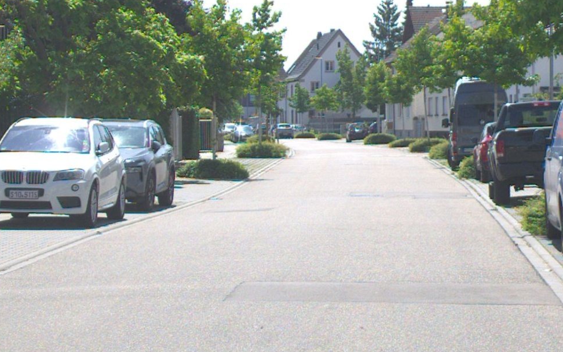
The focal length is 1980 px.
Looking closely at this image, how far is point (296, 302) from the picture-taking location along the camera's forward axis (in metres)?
17.5

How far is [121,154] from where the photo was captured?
31.7 metres

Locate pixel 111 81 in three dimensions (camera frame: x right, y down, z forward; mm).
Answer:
(-4161, -2302, 48684)

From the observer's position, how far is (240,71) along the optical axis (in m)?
58.2

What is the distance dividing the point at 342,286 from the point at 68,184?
11.6 metres

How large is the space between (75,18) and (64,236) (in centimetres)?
2641

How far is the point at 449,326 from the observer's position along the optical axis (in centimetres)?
1569

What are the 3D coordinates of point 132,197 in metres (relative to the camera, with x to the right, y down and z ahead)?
(-2.44, 0.35, 32.54)

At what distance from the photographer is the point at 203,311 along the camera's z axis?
16717 millimetres

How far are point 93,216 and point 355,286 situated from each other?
39.0 ft

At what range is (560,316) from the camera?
54.1 feet

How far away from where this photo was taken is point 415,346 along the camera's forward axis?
1425cm

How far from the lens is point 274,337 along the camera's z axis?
14718mm

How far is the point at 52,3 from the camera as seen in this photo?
48.0m

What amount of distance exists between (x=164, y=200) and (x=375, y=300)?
1934 cm

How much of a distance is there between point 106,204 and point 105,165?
0.64 meters

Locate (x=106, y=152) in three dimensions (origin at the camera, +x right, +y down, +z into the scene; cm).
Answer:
(-273, -36, 3101)
